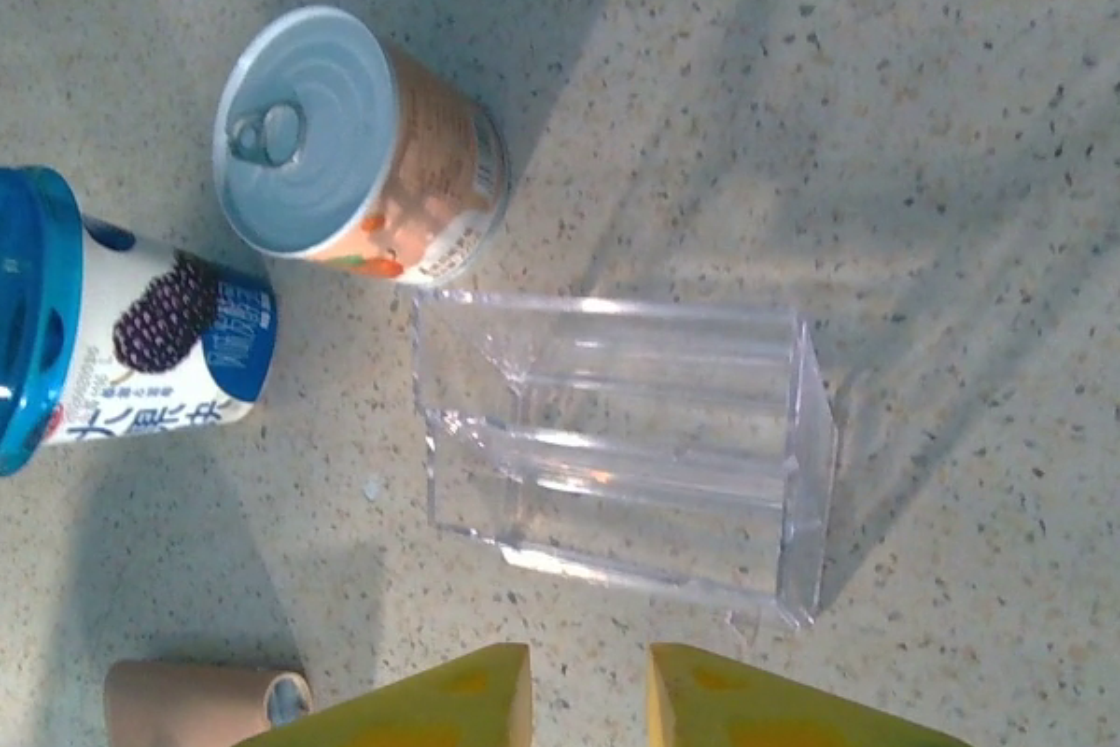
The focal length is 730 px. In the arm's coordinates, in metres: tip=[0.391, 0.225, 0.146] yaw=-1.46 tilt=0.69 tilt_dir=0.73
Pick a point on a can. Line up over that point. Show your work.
Can: pixel (351, 140)
Spot straight below the gripper: (786, 562)
Error right in the picture ~ -0.107 m
Error up in the picture ~ 0.124 m
Picture right, in the arm's axes = (cos(yaw), sin(yaw)) = (cos(-1.46), sin(-1.46)) = (0.111, -0.994)
Picture up, in the arm's axes = (-sin(yaw), cos(yaw)) = (0.994, 0.111)
Move = error right * picture right + error up * picture up = -0.107 * (0.111, -0.994) + 0.124 * (0.994, 0.111) = (0.111, 0.120) m
Goal = tip + move = (0.391, 0.225) + (0.111, 0.120) = (0.502, 0.345) m
Length of the move = sqrt(0.111**2 + 0.120**2) = 0.163 m
Lined up before the move (within 0.02 m)? 0.163 >= 0.02, so no
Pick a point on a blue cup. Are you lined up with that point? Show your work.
Blue cup: pixel (109, 327)
Spot straight below the gripper: (786, 562)
Error right in the picture ~ -0.198 m
Error up in the picture ~ 0.075 m
Picture right, in the arm's axes = (cos(yaw), sin(yaw)) = (cos(-1.46), sin(-1.46)) = (0.111, -0.994)
Picture up, in the arm's axes = (-sin(yaw), cos(yaw)) = (0.994, 0.111)
Move = error right * picture right + error up * picture up = -0.198 * (0.111, -0.994) + 0.075 * (0.994, 0.111) = (0.053, 0.205) m
Goal = tip + move = (0.391, 0.225) + (0.053, 0.205) = (0.444, 0.430) m
Length of the move = sqrt(0.053**2 + 0.205**2) = 0.212 m
Lined up (within 0.02 m)? 0.212 >= 0.02, so no
